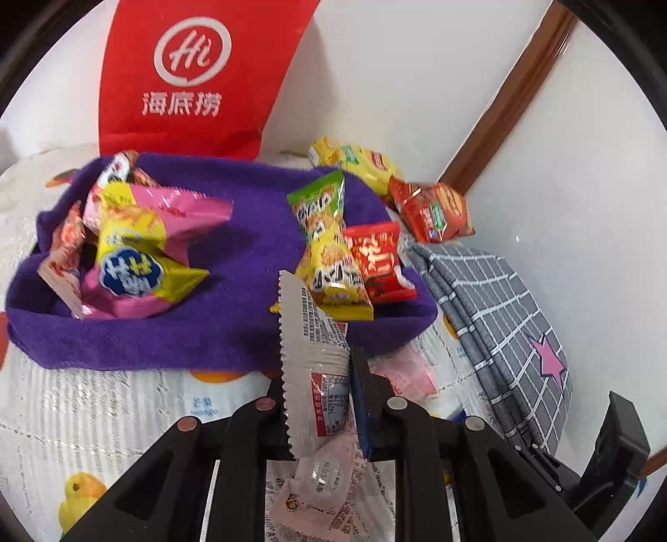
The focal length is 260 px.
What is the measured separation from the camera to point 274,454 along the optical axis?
0.213ft

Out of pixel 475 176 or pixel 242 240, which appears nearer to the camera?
pixel 242 240

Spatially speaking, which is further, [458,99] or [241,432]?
[458,99]

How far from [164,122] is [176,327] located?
0.252 meters

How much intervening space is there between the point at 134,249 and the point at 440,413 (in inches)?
9.69

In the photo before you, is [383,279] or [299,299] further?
[383,279]

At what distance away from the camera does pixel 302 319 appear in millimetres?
87

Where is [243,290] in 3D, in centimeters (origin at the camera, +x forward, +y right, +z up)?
(18.5, -6.5, -0.1)

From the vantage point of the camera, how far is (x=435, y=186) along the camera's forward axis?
37.4cm

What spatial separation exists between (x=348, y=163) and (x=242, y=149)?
0.149 meters

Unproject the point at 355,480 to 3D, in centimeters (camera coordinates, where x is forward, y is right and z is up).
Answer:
(11.8, 1.5, -11.0)

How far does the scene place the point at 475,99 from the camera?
0.381 meters

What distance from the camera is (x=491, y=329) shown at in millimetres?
233

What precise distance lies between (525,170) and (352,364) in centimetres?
59.6

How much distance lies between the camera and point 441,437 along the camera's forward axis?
65mm

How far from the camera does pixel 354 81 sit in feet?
1.061

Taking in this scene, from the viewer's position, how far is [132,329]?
101mm

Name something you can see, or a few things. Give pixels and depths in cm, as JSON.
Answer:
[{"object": "purple towel-lined basket", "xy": [175, 338], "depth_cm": 11.5}, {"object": "silver foil snack sachet", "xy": [311, 346], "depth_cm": 8.5}]
